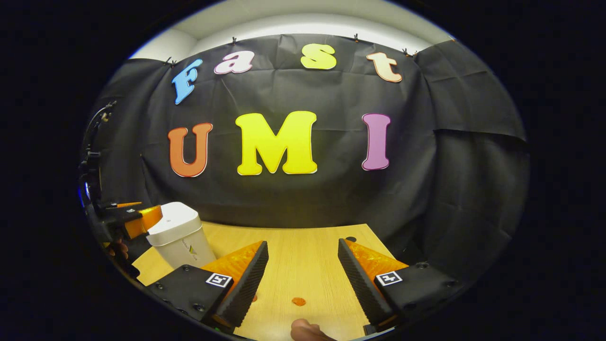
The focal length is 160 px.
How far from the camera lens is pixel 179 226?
11.04 inches

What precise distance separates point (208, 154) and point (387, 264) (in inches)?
32.00

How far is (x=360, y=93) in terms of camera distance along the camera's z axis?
2.146 feet

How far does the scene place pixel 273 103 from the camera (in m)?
0.634

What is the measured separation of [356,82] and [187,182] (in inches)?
44.24

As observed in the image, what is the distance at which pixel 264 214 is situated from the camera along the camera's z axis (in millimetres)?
744

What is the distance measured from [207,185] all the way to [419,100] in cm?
139.3

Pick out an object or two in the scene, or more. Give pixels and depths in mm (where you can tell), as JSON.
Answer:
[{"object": "bin", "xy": [178, 232]}, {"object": "table", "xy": [303, 265], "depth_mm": 505}]

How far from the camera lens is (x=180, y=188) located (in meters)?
0.672

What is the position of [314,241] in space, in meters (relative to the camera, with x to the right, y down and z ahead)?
(0.052, 0.368, 0.673)

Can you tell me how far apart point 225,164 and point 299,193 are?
0.395m

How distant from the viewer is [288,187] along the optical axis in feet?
2.299

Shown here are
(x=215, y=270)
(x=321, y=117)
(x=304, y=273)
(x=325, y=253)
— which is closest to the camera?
(x=215, y=270)

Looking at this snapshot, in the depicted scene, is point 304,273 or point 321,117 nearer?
point 304,273

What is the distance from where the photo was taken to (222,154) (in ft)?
2.154

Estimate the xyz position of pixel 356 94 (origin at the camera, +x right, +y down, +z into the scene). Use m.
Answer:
(0.274, -0.470, 0.654)

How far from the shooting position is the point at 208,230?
0.679 metres
